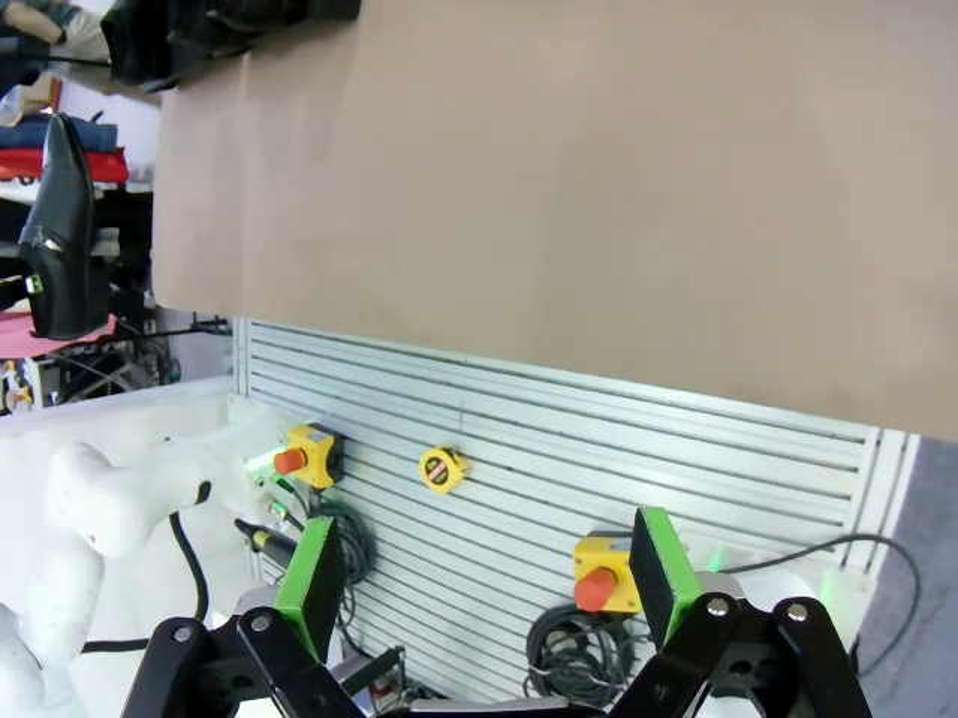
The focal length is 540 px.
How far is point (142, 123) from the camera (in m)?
2.81
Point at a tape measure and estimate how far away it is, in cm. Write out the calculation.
Pixel: (443, 467)
Opposite edges: (425, 452), (457, 484)
Apparent size = √((457 − 425)² + (484 − 452)²) = 45 px
Actual size ≈ 5.9 cm
Depth = focal length × actual size / apparent size = 540 × 5.9 / 45 = 70.8 cm
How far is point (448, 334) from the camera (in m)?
0.52
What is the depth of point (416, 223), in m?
0.52
